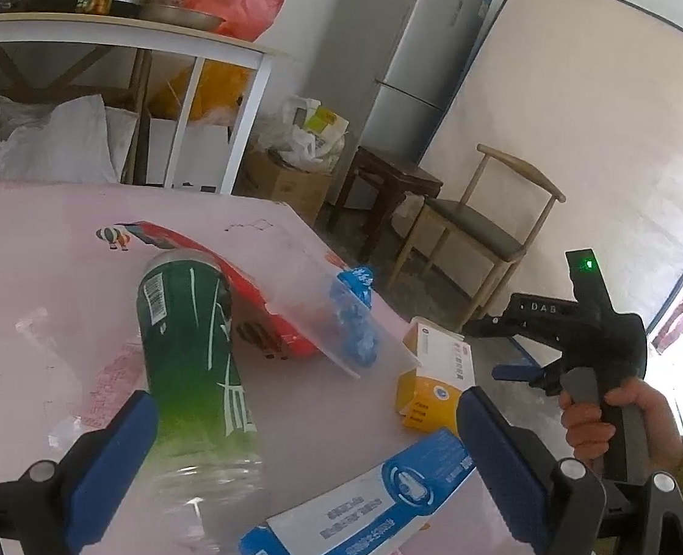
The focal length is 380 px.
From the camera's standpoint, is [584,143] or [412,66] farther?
[412,66]

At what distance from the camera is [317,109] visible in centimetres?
193.2

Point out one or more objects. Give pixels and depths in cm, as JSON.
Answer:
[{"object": "blue-and-white box", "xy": [368, 507], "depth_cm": 16.7}]

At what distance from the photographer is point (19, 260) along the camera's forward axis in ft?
0.915

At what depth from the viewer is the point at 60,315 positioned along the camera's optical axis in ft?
0.838

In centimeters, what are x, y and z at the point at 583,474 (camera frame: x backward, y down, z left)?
(-6.5, 4.5, -5.8)

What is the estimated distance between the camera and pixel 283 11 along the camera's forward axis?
1.750m

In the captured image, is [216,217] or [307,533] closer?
[307,533]

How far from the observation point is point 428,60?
1737 mm

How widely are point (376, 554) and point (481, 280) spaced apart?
174.6 centimetres

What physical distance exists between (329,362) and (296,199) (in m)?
1.347

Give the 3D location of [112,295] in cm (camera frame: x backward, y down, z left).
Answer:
(-30.6, 1.6, 21.4)

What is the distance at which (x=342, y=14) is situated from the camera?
6.029 feet

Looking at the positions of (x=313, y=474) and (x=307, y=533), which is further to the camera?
(x=313, y=474)

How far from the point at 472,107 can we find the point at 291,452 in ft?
6.514

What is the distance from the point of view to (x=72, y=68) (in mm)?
1039

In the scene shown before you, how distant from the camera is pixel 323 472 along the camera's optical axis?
0.812 ft

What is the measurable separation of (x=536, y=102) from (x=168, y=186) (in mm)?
1712
